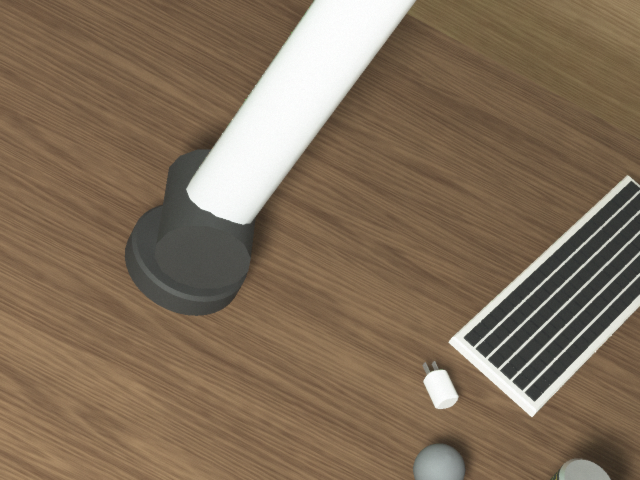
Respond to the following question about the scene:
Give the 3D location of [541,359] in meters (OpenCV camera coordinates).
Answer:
(0.261, 0.141, 2.310)

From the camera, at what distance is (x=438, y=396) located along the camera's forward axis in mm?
2210

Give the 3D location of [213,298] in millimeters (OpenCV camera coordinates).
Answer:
(-117, 64, 2158)

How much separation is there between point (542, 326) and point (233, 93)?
1.552 feet

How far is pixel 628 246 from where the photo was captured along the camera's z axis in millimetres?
2486

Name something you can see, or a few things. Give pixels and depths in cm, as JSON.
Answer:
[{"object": "plug", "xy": [440, 387], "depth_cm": 221.3}]

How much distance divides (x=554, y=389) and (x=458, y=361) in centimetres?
11.8

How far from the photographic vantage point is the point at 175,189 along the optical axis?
212.3 centimetres

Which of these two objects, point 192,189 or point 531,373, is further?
point 531,373

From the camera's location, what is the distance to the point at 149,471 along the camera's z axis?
6.654 feet

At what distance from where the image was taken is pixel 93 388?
6.778ft

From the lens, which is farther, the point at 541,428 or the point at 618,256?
the point at 618,256

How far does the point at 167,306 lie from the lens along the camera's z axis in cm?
215.9

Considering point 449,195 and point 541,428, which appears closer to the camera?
point 541,428

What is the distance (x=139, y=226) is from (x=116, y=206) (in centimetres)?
6.5

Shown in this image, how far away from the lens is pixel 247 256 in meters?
2.103

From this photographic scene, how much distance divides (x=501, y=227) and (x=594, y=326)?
0.175m

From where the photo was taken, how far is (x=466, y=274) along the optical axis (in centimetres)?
237.3
